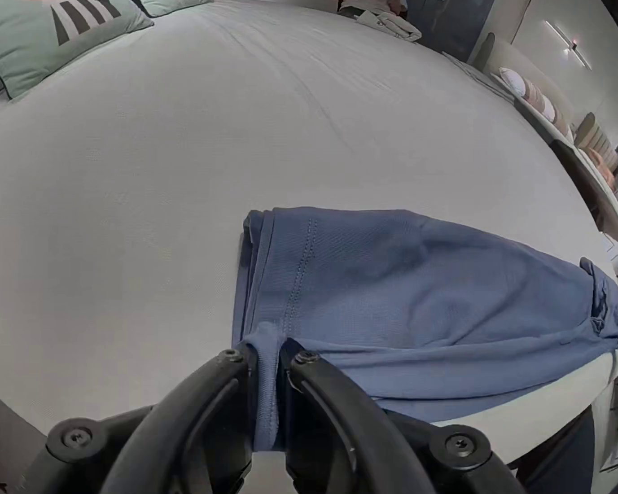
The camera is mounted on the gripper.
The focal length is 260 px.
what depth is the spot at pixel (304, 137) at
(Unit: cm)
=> 22.3 centimetres.
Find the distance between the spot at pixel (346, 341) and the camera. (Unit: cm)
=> 14.9 centimetres, roughly.
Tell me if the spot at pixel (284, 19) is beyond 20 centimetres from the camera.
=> Yes.
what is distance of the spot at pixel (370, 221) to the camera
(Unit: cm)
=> The depth is 17.3 centimetres.
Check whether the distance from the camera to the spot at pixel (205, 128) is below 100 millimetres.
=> No.
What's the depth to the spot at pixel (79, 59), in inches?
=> Maybe 9.8 inches.
